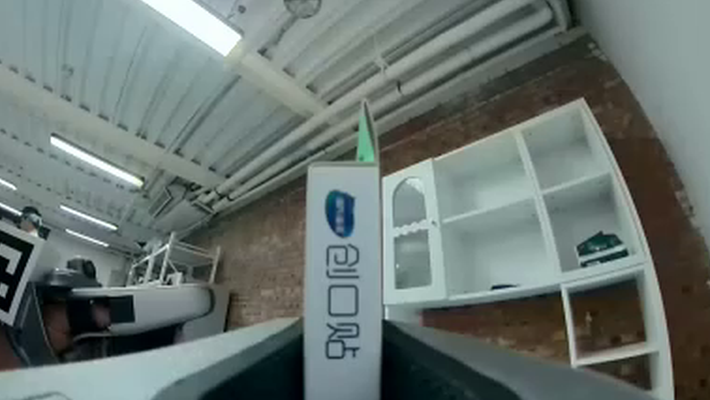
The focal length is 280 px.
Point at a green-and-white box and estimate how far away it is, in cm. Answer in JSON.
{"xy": [340, 342], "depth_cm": 8.9}
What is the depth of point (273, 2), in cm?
167.9
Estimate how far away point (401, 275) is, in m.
1.224
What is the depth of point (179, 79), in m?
2.258
